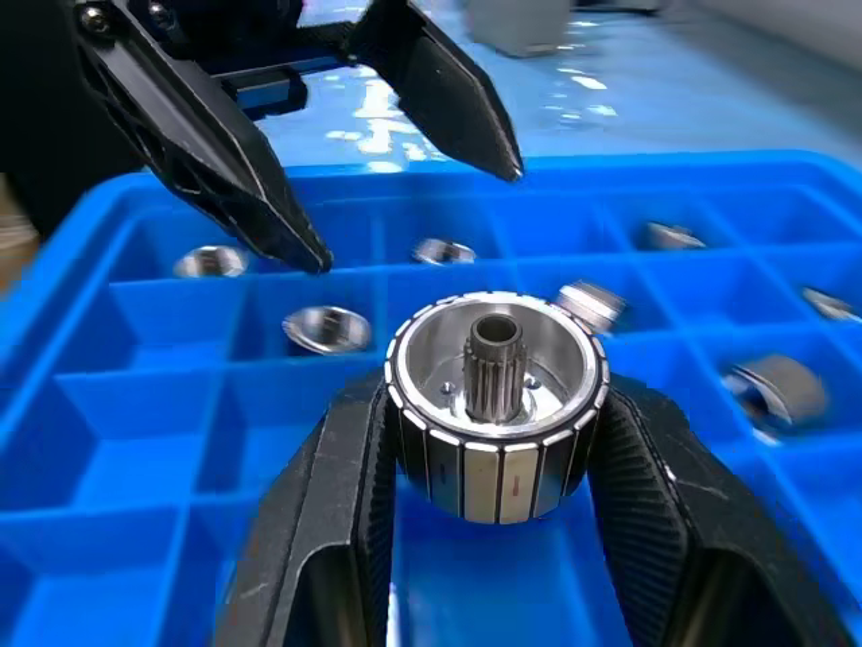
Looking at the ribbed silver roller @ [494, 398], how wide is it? Best guess: 3.1 cm.
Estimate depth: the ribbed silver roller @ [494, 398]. That's 8.1 cm.
